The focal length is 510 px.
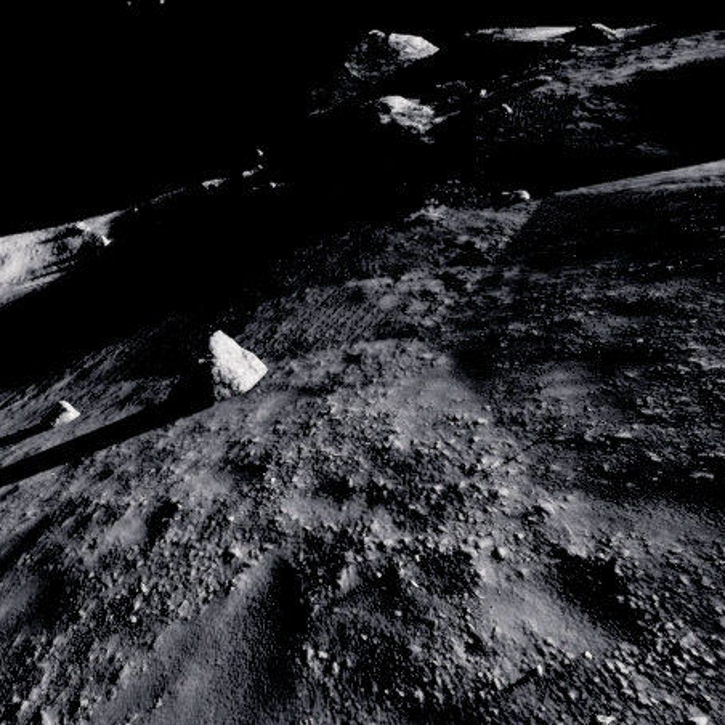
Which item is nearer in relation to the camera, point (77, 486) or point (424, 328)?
point (77, 486)

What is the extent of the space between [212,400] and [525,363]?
5.14 metres

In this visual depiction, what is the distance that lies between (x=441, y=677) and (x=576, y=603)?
86cm

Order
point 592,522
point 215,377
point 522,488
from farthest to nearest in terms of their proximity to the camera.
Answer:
point 215,377, point 522,488, point 592,522

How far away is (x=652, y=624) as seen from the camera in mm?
2763

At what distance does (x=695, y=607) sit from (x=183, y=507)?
442 centimetres

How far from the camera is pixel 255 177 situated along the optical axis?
33.8 meters

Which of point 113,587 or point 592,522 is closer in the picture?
point 592,522

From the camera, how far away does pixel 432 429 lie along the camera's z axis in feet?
17.6

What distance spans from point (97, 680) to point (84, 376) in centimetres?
1505

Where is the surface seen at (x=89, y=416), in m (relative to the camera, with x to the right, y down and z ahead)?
(-6.12, 1.20, 11.00)

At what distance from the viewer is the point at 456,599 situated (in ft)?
10.6

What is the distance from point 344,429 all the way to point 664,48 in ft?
96.2

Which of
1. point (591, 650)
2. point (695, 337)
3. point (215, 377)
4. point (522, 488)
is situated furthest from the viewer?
point (215, 377)

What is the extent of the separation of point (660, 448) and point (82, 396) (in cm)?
1378

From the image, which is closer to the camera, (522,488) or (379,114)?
(522,488)

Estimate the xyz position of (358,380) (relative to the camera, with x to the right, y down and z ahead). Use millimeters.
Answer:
(-80, 260, 7390)

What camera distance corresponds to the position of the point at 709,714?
2323 millimetres

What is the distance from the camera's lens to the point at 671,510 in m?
3.39

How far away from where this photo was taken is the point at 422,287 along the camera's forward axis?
11.2 meters

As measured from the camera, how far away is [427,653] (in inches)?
115

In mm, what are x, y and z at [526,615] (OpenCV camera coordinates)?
(906, 1411, 3000)

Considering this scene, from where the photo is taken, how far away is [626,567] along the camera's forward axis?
3.14 meters
